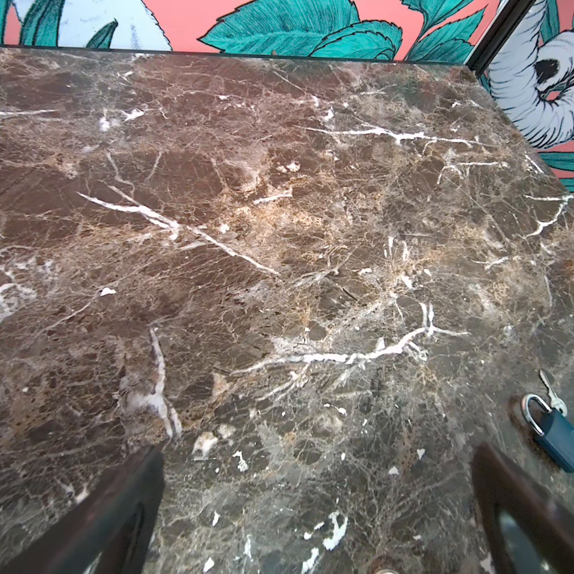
how far is the hand from the dark blue lock at the finger tips
Report lengths in centimetres. Return JSON. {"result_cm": 29.7}
